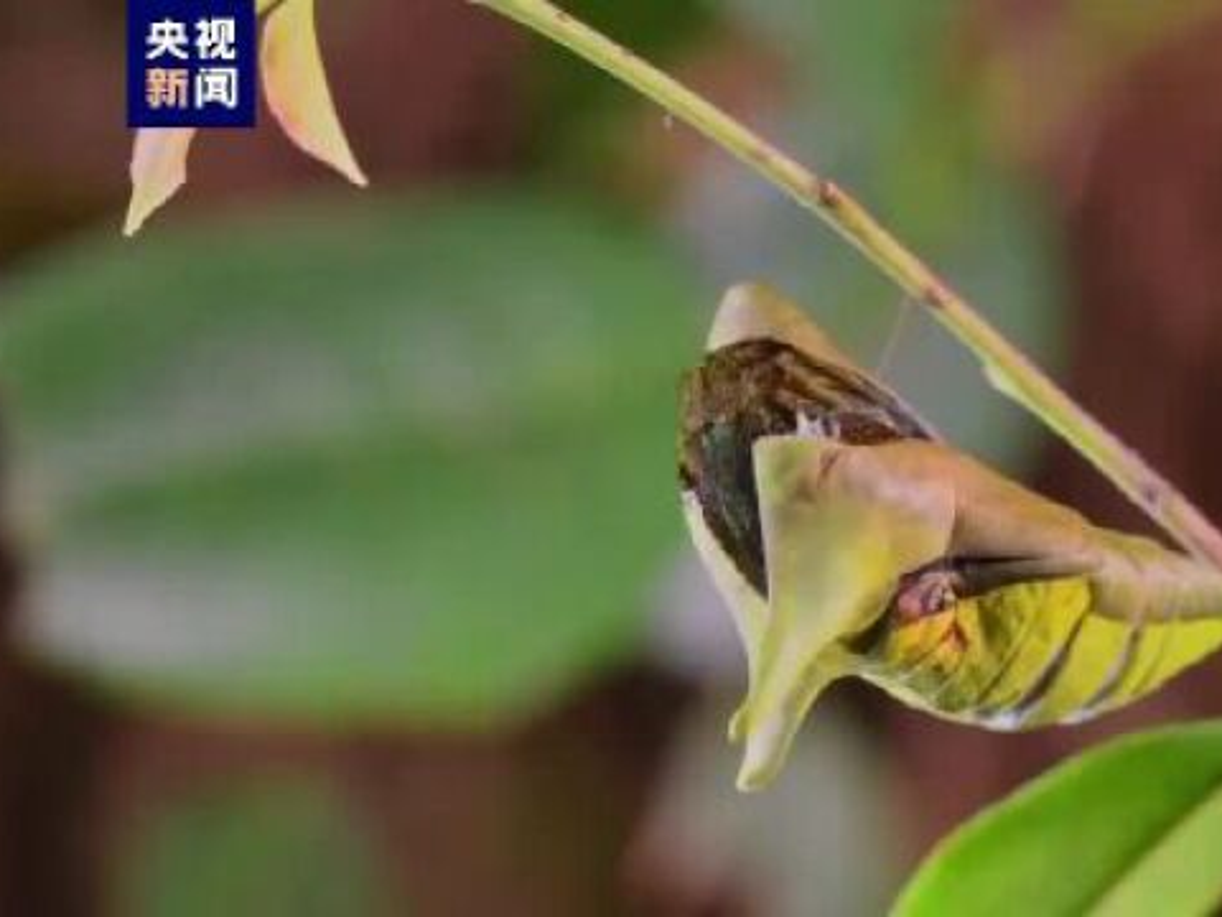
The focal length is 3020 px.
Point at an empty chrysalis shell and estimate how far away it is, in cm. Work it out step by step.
Pixel: (910, 551)
Edges: (681, 434), (1159, 683)
Apparent size = sqrt((1159 - 681)**2 + (683 - 434)**2) = 539 px
Physical size ~ 3.2 cm
Depth = focal length * physical size / apparent size = 3020 * 3.2 / 539 = 17.9 cm
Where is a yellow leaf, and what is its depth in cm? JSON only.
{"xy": [156, 171], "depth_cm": 21.3}
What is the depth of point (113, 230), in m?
0.214
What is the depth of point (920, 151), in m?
0.207
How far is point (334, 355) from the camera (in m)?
0.209
